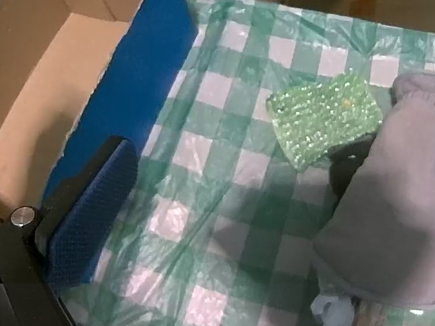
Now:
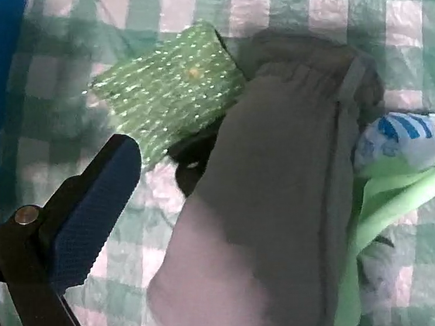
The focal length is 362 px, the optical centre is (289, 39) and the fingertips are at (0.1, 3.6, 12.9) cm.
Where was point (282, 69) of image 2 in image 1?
[421, 94]
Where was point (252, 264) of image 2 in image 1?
[405, 223]
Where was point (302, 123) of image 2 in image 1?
out of view
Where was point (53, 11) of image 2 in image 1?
[228, 46]
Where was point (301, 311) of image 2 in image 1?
out of view
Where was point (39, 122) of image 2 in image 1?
[204, 124]
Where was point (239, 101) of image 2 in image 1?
[387, 117]
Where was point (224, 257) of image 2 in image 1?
[385, 213]
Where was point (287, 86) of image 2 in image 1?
[425, 104]
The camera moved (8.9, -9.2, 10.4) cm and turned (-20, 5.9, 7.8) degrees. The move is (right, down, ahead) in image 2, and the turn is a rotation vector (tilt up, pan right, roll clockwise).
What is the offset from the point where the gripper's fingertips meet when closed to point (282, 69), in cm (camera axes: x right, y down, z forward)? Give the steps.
Match in image 1: (421, 94)
Lens distortion: small
With the camera's turn undone = (421, 94) rotated by (20, -5.9, -7.8) degrees = (379, -49)
Disparity in y = -49 - 69 = -118 px
Pixels from centre = -49 - 39 = -88 px
Depth = (focal length * move down - pixels from centre * move ahead) / disparity = (362 * (-9.2) - (-88) * 10.4) / (-118) = (-3330.4 - (-915.2)) / (-118) = -2415.2 / (-118) = 20.5 cm
Right of the camera = (x - centre x) * depth / focal length = (282 - 289) * 20.5 / 362 = -0.4 cm
Down from the camera = (y - centre y) * depth / focal length = (69 - 39) * 20.5 / 362 = 1.7 cm
Offset = (right, down, depth) - fingertips = (-0.4, 1.7, 20.5) - (0.1, 3.6, 12.9) = (-0.5, -1.9, 7.6) cm
Would closing now pinch that exact spot? no
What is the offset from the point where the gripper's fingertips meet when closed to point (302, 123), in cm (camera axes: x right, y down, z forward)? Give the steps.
Match in image 1: out of view, so can't triangulate
Estimated depth ~ 19.8 cm
Right of the camera = (x - centre x) * depth / focal length = (302 - 289) * 19.8 / 362 = 0.7 cm
Down from the camera = (y - centre y) * depth / focal length = (123 - 39) * 19.8 / 362 = 4.6 cm
Offset = (right, down, depth) - fingertips = (0.7, 4.6, 19.8) - (0.1, 3.6, 12.9) = (0.6, 1.0, 6.9) cm
Would closing now pinch that exact spot? no
